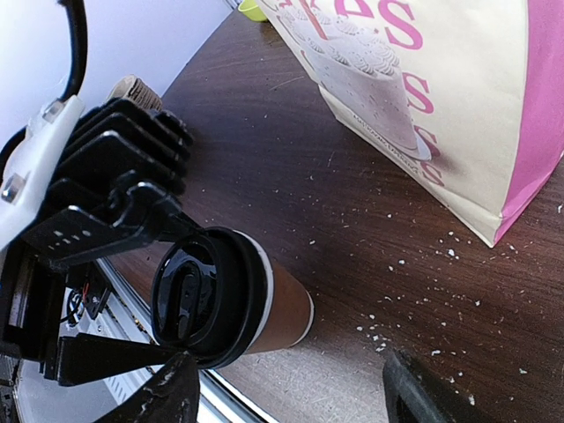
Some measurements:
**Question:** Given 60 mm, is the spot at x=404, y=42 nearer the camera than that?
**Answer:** No.

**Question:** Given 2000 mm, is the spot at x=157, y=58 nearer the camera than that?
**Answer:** Yes.

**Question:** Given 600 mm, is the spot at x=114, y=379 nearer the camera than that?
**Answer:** Yes.

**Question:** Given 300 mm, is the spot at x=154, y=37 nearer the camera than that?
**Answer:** No.

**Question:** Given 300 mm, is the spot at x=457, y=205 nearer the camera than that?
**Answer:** Yes.

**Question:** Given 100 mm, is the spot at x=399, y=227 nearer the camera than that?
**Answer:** No.

